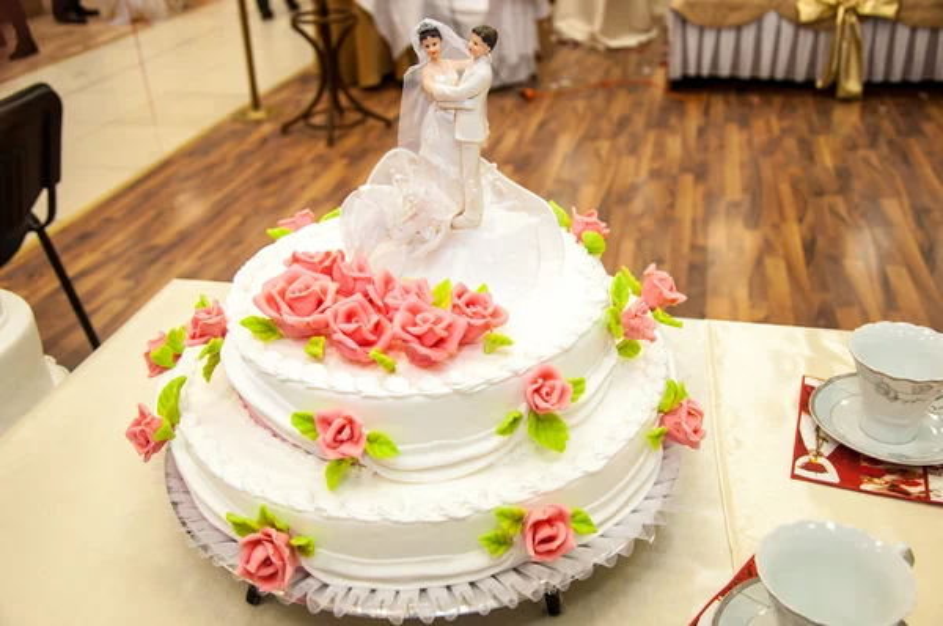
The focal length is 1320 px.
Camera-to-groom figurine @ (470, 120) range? 1.009 meters.
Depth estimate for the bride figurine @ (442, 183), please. 1.043 meters.
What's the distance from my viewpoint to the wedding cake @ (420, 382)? 0.960 meters.
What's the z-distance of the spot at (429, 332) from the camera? 0.964 meters.
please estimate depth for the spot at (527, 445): 0.994 meters.
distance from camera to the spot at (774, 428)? 1.156 meters.
